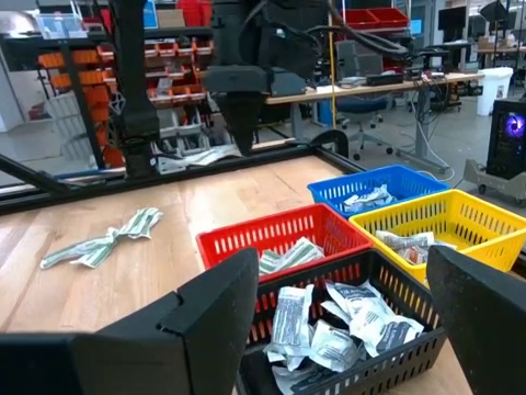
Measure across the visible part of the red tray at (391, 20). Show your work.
True size: about 45.3 cm
Edge pixels: (375, 18), (407, 18)
Size in pixels = 407 - 375 = 32 px
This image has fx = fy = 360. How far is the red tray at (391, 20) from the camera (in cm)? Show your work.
Depth = focal length * true size / size in pixels = 360 * 45.3 / 32 = 509.6 cm
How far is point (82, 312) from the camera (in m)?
0.359
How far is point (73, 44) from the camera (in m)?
2.282
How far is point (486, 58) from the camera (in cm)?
477.7
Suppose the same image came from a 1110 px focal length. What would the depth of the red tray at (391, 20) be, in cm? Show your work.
Depth = focal length * true size / size in pixels = 1110 * 45.3 / 32 = 1571.3 cm
